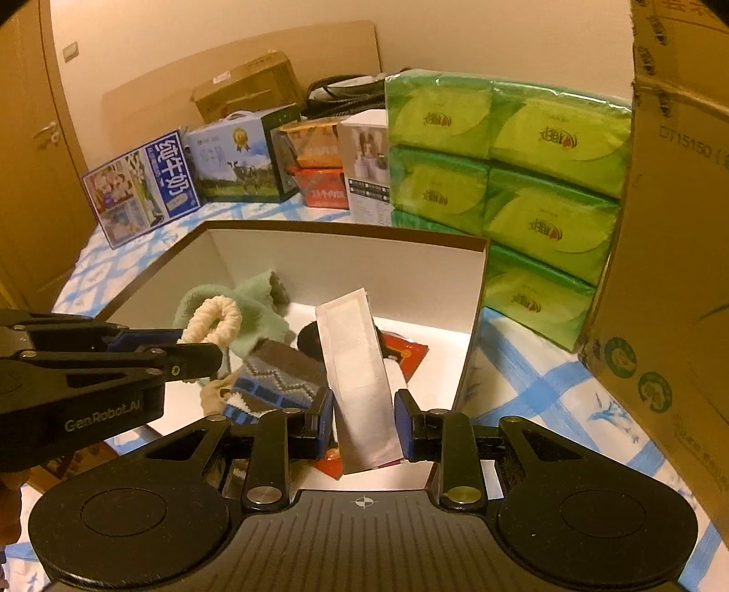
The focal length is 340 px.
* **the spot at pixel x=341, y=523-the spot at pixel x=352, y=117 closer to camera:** the spot at pixel x=341, y=523
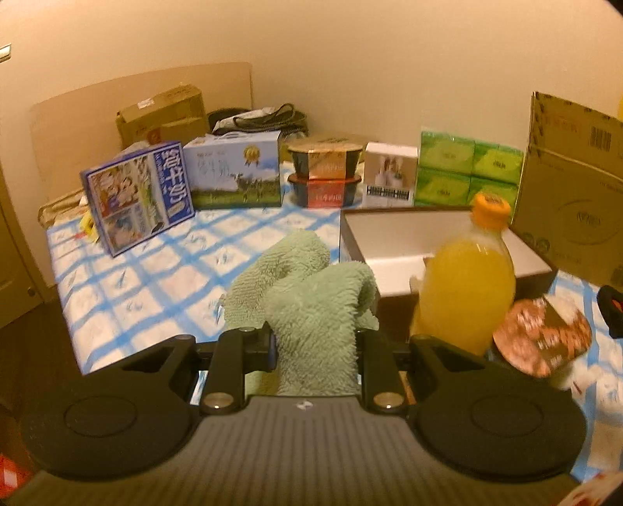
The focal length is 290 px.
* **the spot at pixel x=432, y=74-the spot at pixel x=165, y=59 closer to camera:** the spot at pixel x=432, y=74
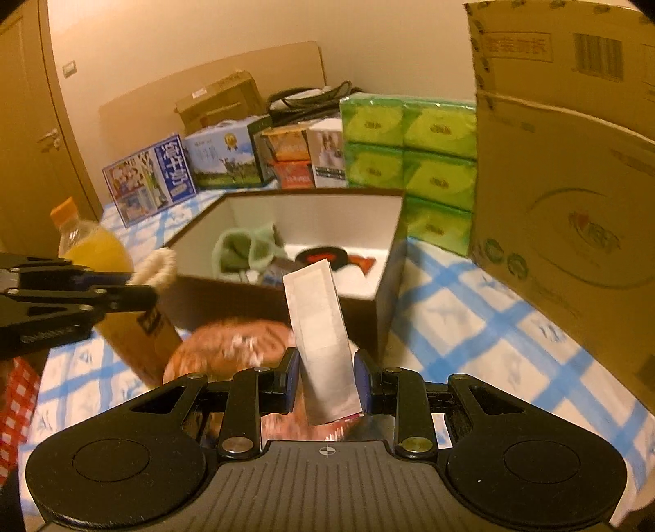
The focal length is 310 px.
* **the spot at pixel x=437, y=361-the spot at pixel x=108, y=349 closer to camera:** the spot at pixel x=437, y=361
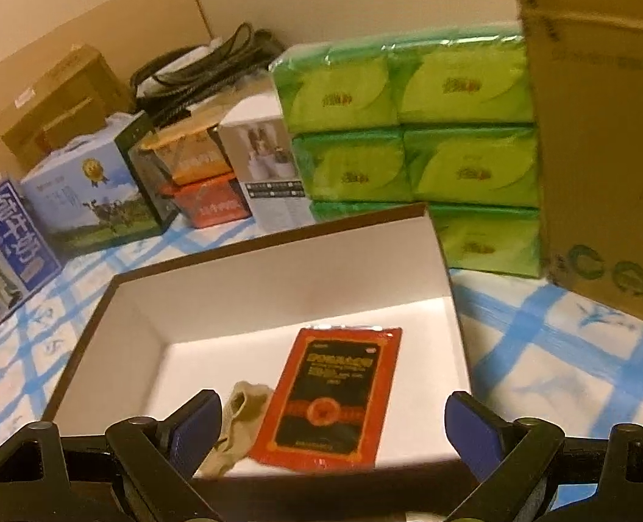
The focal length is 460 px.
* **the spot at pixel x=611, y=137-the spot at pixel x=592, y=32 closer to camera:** the spot at pixel x=592, y=32
